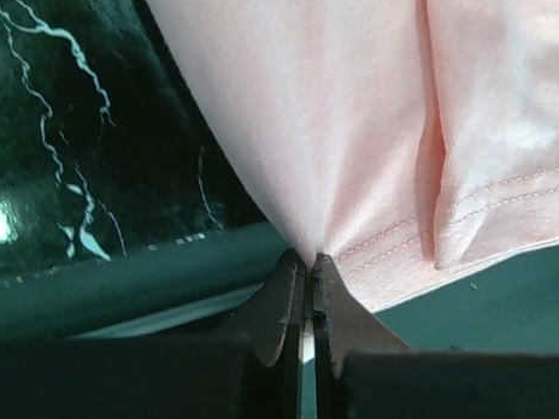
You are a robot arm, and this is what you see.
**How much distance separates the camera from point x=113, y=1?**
11.9 centimeters

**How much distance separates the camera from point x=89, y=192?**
13.9 centimeters

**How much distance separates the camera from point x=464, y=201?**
15.8 centimeters

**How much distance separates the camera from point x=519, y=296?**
24.4 centimeters

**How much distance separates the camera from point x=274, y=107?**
13.0 centimeters

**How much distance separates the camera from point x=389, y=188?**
15.2 centimeters

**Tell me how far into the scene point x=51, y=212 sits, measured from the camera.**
13.7 centimeters

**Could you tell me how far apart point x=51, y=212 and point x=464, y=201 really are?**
13.0 centimeters

